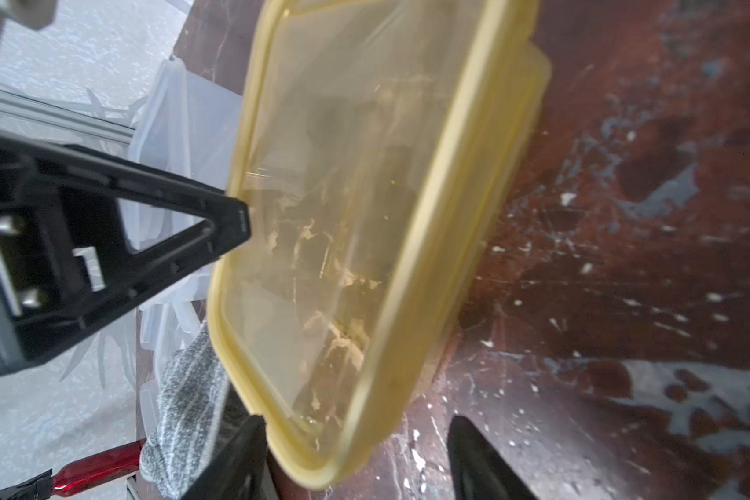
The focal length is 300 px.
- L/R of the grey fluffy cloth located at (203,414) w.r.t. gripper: Left
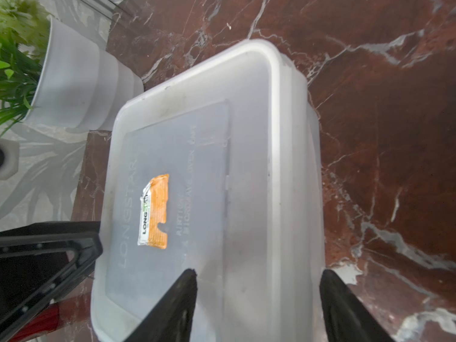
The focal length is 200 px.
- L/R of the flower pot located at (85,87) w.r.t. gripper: Left
